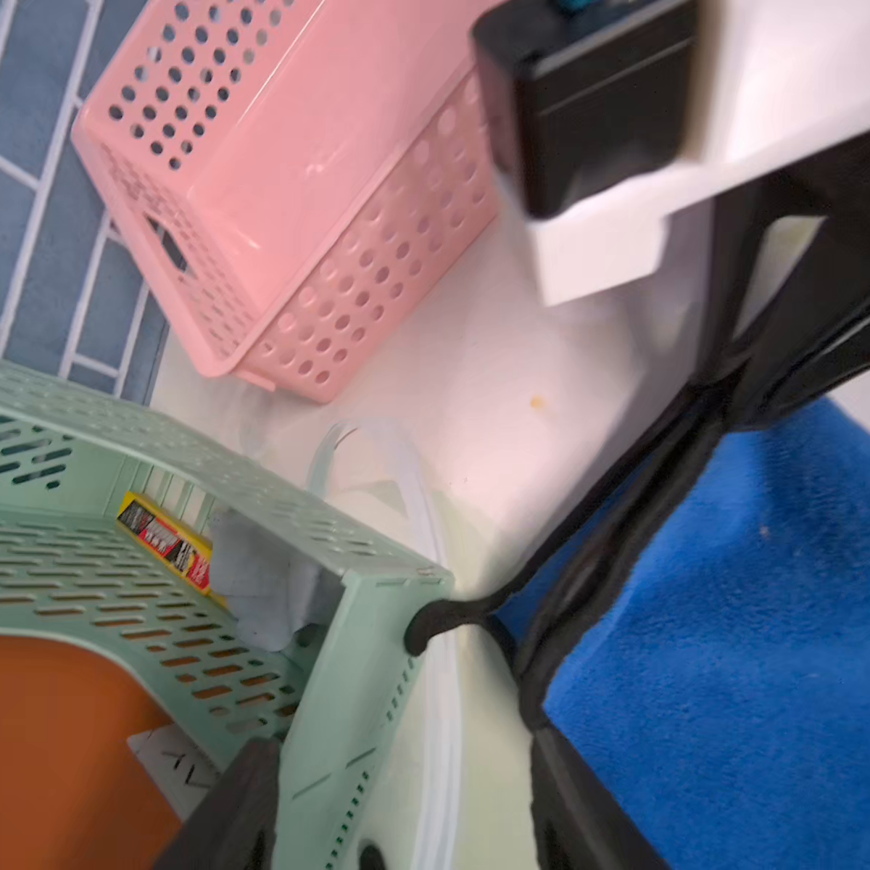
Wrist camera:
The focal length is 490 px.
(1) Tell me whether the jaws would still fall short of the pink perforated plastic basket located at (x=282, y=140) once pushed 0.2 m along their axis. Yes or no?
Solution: yes
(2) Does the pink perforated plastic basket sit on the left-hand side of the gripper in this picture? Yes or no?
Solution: yes
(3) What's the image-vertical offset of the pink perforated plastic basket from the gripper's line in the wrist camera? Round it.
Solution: up: 0.12 m
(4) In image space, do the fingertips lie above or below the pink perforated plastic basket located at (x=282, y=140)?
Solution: below
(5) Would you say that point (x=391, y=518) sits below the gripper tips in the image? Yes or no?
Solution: no
